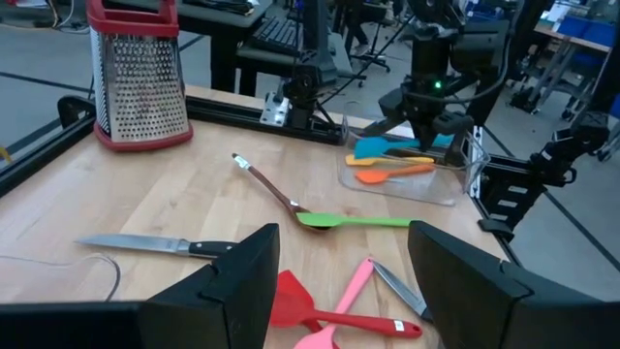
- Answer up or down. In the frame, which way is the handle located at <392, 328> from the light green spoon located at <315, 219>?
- Down
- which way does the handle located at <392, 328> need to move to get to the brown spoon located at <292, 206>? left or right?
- Left
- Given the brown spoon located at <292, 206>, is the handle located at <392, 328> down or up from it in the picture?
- Down
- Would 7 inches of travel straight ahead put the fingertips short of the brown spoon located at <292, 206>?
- Yes
